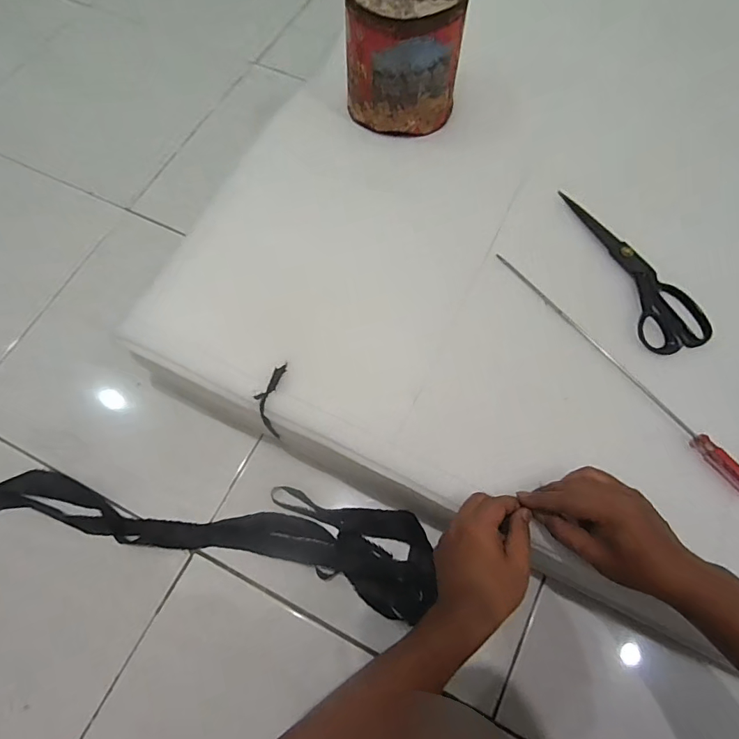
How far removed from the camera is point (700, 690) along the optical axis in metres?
0.491

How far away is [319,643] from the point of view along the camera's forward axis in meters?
0.495

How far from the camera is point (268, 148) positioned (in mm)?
610

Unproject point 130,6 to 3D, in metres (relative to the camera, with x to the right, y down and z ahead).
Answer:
(-0.474, -0.707, 0.953)

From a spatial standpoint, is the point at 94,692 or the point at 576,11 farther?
the point at 576,11

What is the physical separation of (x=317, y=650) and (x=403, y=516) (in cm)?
18.3

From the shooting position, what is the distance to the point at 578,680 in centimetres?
50.4

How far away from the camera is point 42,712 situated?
0.459m

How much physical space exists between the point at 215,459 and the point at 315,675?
11.64 inches

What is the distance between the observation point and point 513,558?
1.272ft

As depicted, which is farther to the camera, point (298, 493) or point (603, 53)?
point (603, 53)

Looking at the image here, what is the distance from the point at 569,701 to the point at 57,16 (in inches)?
53.95

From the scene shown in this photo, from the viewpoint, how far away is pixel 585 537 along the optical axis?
39.7 centimetres

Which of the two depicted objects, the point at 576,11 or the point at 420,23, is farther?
the point at 576,11

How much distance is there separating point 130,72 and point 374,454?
929 millimetres

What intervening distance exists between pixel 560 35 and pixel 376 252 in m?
0.376

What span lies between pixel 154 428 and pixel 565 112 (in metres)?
0.709

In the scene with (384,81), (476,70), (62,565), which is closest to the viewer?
(62,565)

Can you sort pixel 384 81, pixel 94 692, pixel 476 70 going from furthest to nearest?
1. pixel 476 70
2. pixel 384 81
3. pixel 94 692

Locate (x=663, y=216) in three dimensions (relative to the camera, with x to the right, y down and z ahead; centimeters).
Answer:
(36.7, -18.6, 61.4)

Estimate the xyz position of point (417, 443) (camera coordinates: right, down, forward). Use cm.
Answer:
(5.0, 8.0, 47.5)

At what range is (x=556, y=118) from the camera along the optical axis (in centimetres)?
67.6

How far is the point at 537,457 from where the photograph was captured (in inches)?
18.71
